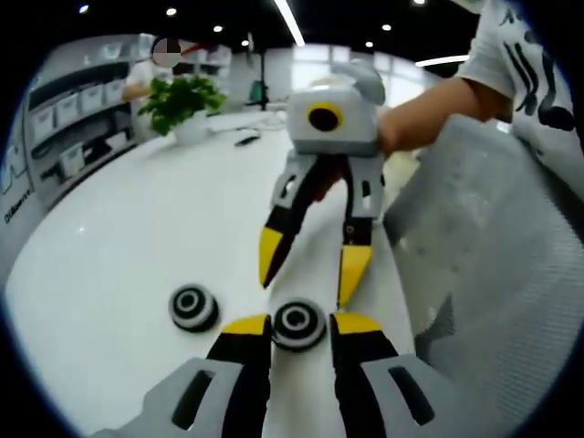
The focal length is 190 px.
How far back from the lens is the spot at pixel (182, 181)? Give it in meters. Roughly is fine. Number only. 0.36
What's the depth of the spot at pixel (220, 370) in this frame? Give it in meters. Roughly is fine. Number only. 0.05
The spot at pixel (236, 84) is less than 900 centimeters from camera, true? Yes.
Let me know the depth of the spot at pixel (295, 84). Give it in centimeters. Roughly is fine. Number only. 375
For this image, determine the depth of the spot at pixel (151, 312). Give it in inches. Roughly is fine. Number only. 5
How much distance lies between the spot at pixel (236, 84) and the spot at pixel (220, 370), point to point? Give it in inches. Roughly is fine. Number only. 200
